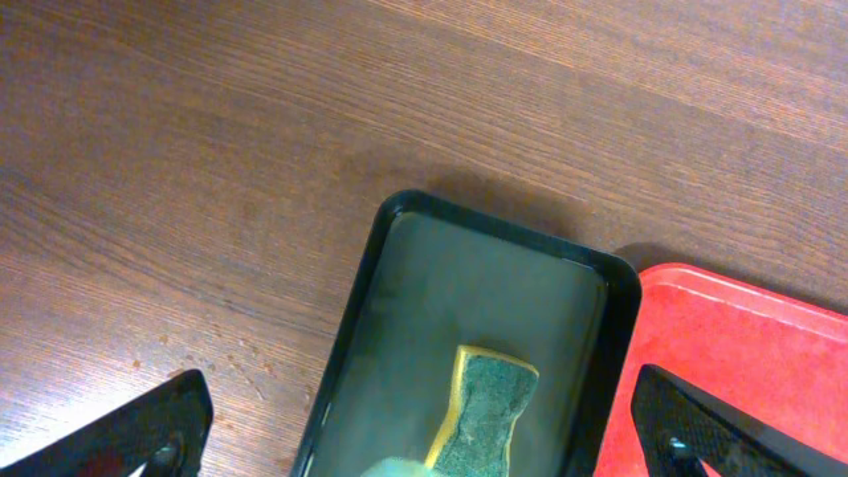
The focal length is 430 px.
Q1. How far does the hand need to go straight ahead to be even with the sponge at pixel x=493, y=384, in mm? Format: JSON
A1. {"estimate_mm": 148}

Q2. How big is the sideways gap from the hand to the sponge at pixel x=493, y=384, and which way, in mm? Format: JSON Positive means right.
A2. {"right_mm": 47}

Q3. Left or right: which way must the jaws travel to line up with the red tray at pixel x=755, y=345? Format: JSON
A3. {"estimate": "right"}

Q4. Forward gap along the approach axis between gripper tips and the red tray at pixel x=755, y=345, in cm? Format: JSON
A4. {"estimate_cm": 19.0}

